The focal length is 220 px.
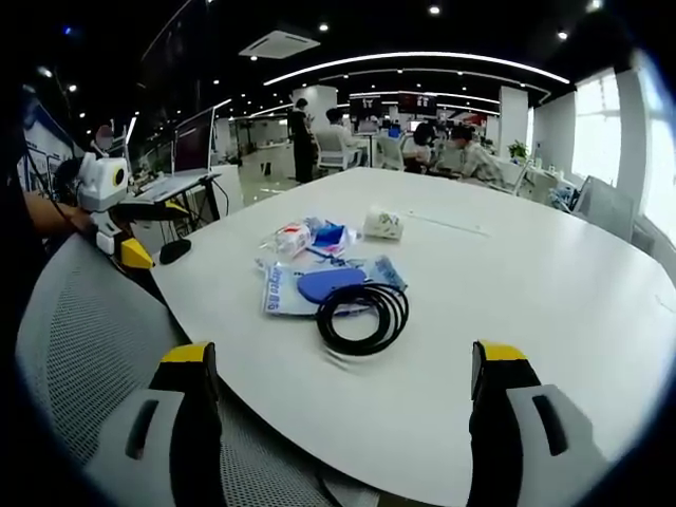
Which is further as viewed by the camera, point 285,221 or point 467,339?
point 285,221

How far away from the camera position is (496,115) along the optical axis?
12.263ft

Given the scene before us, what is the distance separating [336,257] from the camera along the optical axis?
0.424 m

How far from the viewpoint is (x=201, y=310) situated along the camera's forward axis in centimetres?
30.5

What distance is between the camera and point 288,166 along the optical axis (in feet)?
14.972

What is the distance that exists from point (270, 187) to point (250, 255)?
3884 mm

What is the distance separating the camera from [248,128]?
4979mm

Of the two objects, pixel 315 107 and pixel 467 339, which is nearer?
pixel 467 339

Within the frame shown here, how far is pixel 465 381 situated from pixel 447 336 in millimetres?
72

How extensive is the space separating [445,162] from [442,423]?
2538 millimetres

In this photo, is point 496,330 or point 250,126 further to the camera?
point 250,126

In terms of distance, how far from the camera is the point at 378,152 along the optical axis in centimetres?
356.3

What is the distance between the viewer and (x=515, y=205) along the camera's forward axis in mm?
721

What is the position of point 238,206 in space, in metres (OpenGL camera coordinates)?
(-1.065, 0.439, -2.083)

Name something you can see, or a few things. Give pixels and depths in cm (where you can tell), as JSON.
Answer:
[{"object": "red-and-white label", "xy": [290, 237], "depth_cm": 41.0}, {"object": "large white oval table", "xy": [549, 285]}, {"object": "flat blue-and-white plastic packet", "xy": [286, 290], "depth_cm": 33.7}, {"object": "small blue packet", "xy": [333, 233], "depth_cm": 46.0}]

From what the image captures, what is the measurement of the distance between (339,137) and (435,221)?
98.11 inches

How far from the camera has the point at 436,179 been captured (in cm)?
103.9

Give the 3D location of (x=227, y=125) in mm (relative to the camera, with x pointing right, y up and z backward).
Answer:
(-3144, 3408, -4841)
